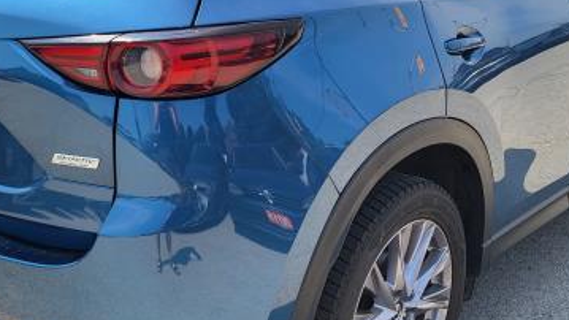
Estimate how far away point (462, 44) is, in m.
1.93
